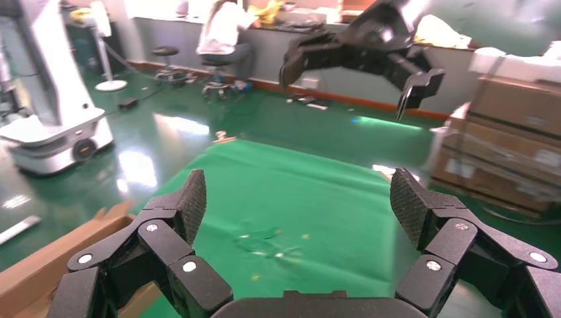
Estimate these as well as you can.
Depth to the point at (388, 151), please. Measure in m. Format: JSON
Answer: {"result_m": 2.32}
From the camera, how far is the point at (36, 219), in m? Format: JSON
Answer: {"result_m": 1.52}
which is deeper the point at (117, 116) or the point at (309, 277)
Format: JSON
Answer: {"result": "point at (117, 116)"}
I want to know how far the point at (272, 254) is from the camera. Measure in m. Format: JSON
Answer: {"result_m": 0.56}
